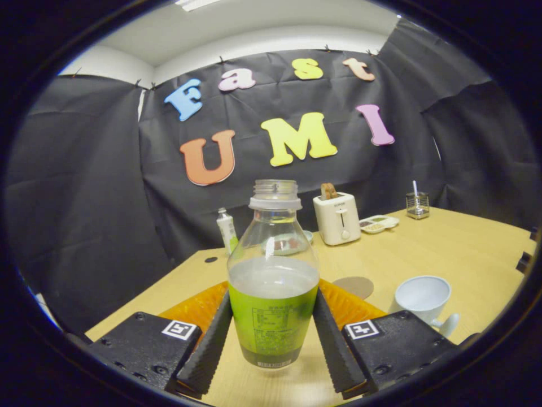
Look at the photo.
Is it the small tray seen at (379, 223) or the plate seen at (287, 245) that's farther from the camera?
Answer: small tray
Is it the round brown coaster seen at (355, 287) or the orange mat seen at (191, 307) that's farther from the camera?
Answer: round brown coaster
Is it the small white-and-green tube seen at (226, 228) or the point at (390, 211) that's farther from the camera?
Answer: point at (390, 211)
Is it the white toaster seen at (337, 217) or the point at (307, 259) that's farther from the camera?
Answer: white toaster seen at (337, 217)
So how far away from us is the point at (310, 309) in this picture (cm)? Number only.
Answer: 10.2
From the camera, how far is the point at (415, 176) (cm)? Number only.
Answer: 77.9
